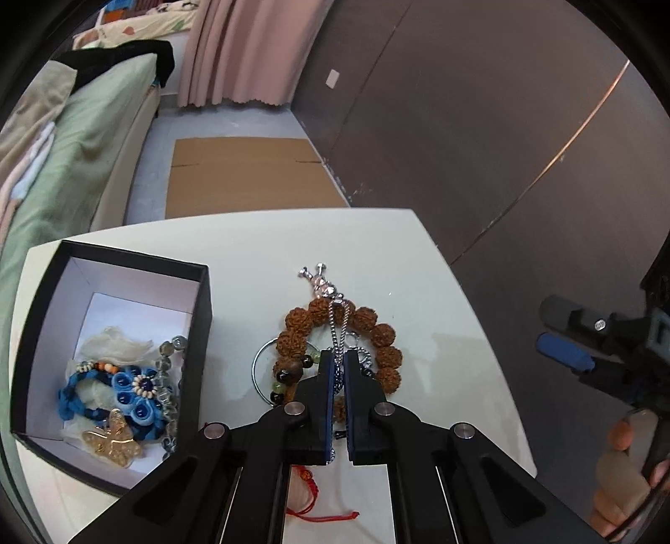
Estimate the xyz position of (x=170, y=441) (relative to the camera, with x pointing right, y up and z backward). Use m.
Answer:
(-0.087, -0.086, -0.092)

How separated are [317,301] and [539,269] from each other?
0.51 metres

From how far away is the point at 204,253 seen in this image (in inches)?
7.12

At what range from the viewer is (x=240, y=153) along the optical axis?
0.99 m

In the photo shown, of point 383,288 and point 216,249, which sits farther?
point 383,288

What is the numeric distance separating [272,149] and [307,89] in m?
0.51

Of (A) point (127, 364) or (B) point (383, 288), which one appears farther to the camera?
(B) point (383, 288)

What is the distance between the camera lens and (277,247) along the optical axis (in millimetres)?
208

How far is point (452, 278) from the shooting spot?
26.4 cm

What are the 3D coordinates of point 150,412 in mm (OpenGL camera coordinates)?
(-97, -71, -94)

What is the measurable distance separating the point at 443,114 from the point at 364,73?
457 millimetres

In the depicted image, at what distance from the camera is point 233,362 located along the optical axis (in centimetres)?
14.6

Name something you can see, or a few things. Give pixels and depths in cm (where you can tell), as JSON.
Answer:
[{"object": "red cord", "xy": [310, 509]}, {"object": "dark bead bracelet", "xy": [289, 377]}, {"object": "dark wall", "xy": [482, 125], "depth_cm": 48.4}, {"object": "brown seed-bead bracelet", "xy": [377, 335]}, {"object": "thin silver ring", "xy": [258, 369]}, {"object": "white table", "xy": [419, 268], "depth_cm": 25.3}]

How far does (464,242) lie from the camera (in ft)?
1.96

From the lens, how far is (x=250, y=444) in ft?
0.19

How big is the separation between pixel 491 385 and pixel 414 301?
4.65 inches

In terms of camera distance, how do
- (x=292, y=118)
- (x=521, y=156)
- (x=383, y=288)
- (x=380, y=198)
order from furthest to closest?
1. (x=292, y=118)
2. (x=380, y=198)
3. (x=521, y=156)
4. (x=383, y=288)

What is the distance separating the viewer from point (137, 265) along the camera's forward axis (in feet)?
0.35
